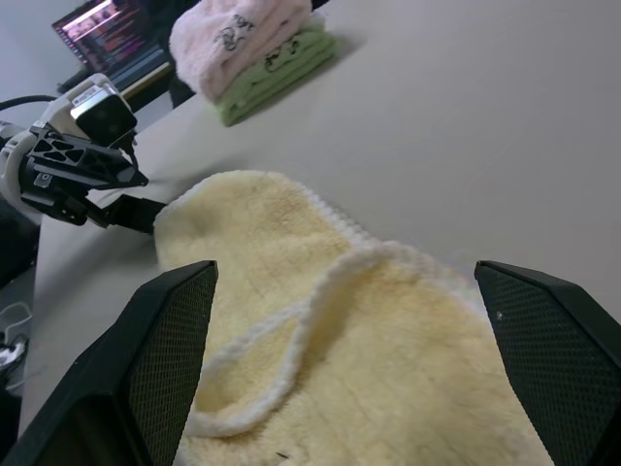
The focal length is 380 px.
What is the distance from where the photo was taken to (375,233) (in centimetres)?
20.6

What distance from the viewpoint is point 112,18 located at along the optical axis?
1.098 meters

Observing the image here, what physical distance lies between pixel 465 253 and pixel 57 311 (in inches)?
11.78

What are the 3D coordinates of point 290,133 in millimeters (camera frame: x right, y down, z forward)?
(-15, -86, 334)

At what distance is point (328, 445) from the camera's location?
0.136 meters

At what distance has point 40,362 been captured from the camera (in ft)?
0.857

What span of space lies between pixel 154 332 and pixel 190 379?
0.067 feet

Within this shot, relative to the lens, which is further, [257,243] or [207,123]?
[207,123]

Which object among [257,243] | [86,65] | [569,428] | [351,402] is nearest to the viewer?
[569,428]

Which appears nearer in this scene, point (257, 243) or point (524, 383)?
point (524, 383)

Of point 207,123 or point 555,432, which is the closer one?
point 555,432

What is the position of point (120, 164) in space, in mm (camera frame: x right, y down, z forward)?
(-118, -43, 240)

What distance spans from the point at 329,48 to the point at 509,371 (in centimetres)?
39.2

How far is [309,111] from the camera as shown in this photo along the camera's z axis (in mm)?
348

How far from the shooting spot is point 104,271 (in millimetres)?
309

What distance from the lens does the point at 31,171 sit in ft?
0.839

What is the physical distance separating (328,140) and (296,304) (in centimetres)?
15.4

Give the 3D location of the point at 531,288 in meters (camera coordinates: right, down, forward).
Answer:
(0.046, 0.012, 0.079)

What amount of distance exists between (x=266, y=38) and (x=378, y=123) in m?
0.174

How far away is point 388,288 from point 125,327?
12.7cm

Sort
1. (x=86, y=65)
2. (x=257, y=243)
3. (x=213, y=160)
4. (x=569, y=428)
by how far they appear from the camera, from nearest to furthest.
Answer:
1. (x=569, y=428)
2. (x=257, y=243)
3. (x=213, y=160)
4. (x=86, y=65)

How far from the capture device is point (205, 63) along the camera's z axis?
14.54 inches

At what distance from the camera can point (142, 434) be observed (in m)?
0.060
